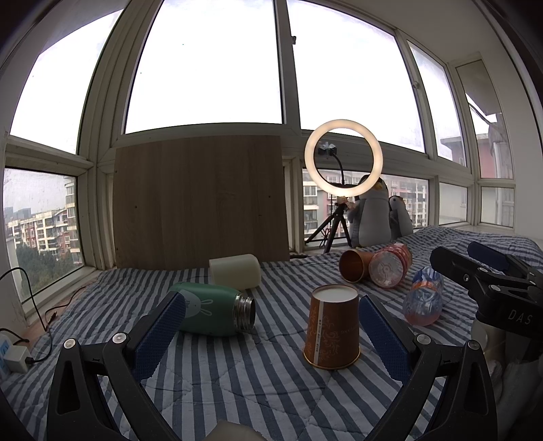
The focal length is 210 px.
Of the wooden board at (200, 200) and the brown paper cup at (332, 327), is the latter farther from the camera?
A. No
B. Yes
A. No
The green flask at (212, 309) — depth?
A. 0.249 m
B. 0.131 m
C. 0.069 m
A. 0.249 m
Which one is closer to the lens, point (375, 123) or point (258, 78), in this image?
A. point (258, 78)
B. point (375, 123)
A. point (258, 78)
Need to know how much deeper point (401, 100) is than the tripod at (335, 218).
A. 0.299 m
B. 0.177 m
B. 0.177 m
